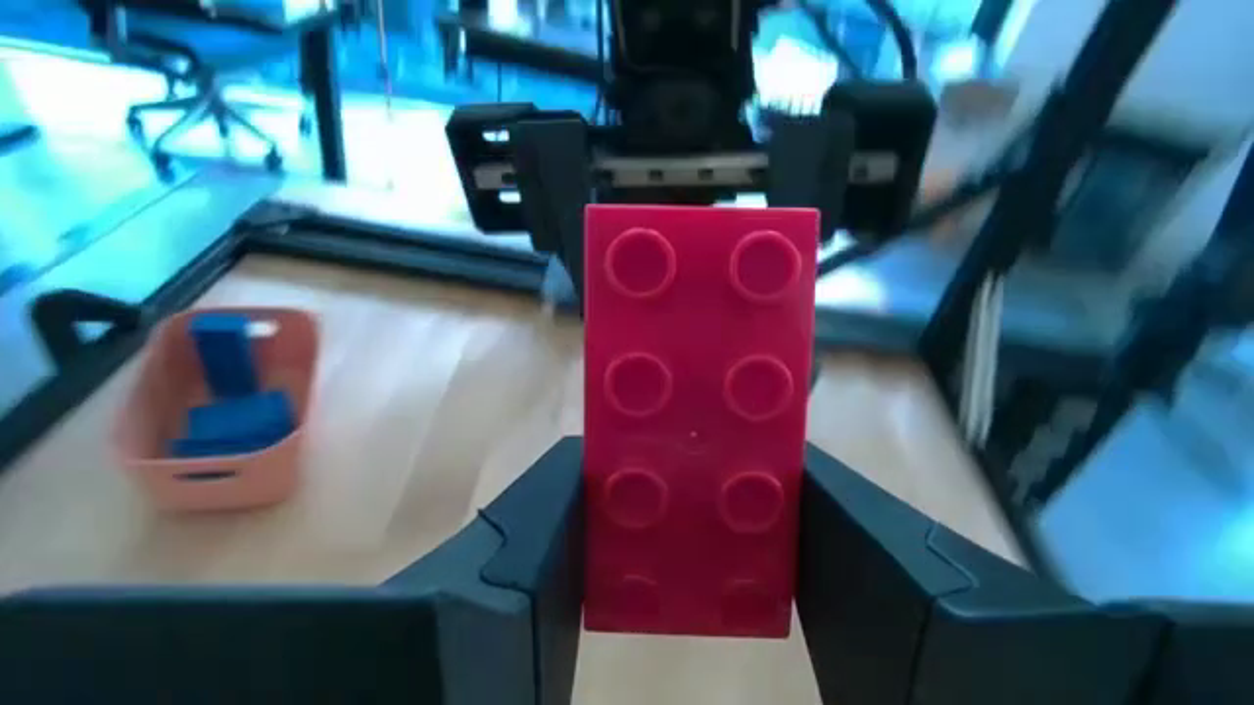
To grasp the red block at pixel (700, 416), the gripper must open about 31mm.
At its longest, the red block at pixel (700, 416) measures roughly 62mm.
